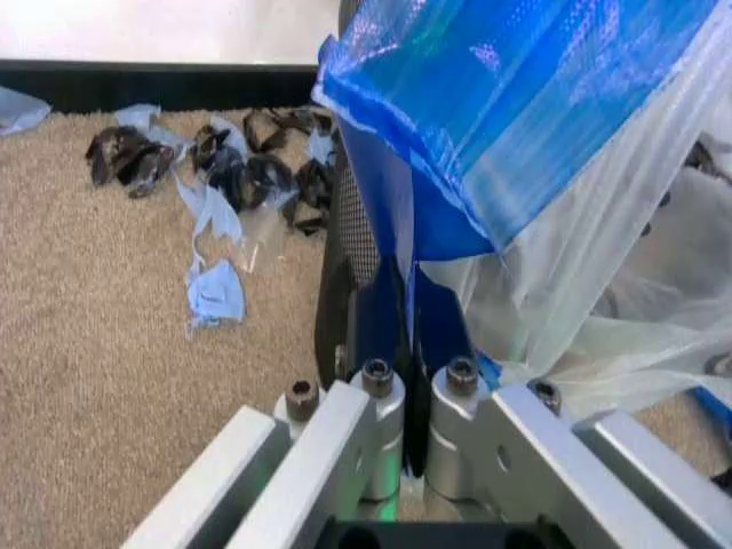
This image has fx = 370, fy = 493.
Input: Which is closer to where the photo was taken from, the spot at x=476, y=412 or the spot at x=145, y=496?
Options: the spot at x=476, y=412 | the spot at x=145, y=496
Output: the spot at x=476, y=412
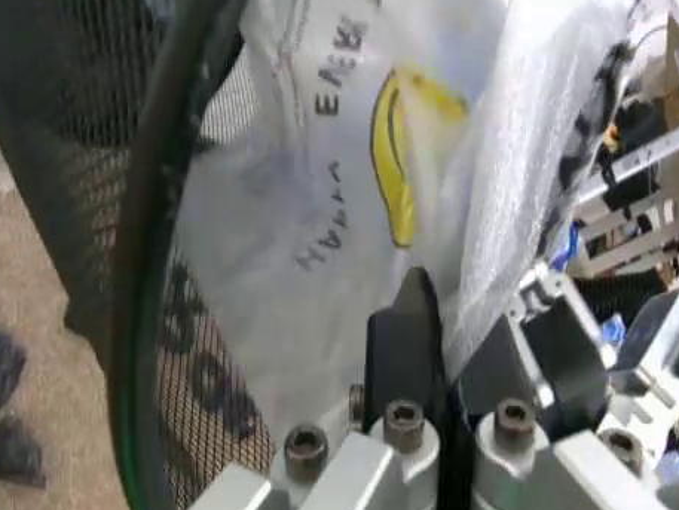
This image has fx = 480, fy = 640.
Input: Which is closer to where the photo was taken from, the spot at x=648, y=394 or the spot at x=12, y=445?
Options: the spot at x=648, y=394 | the spot at x=12, y=445
Output: the spot at x=648, y=394
